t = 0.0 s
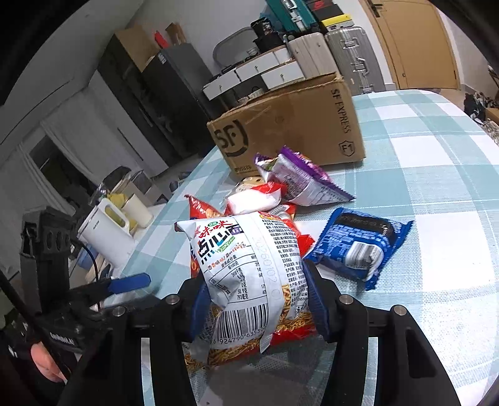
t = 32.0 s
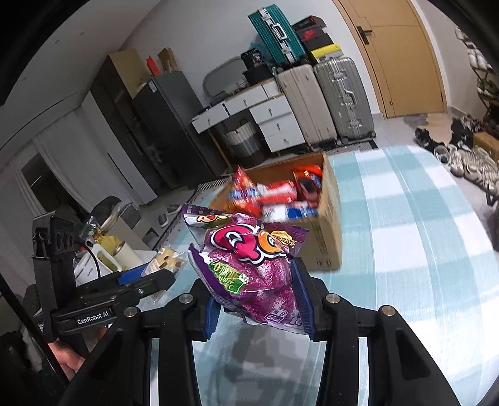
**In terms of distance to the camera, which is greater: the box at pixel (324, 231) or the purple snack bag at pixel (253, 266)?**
The box.

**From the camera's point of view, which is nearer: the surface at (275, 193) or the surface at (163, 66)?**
The surface at (275, 193).

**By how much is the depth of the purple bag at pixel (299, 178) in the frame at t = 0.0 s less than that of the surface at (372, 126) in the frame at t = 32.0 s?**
44.4 in.

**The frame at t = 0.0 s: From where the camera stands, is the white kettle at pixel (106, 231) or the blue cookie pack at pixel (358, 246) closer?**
The blue cookie pack.

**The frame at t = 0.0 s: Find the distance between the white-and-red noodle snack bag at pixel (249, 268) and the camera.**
Roughly 3.4 in.

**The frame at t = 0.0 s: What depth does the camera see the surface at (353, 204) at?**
Roughly 7.0 in.

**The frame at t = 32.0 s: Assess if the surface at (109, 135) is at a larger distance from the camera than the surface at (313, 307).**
Yes.

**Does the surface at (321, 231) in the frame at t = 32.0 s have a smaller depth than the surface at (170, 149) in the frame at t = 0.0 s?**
Yes.

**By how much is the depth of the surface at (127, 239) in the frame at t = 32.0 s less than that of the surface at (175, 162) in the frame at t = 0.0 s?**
63.7 in.

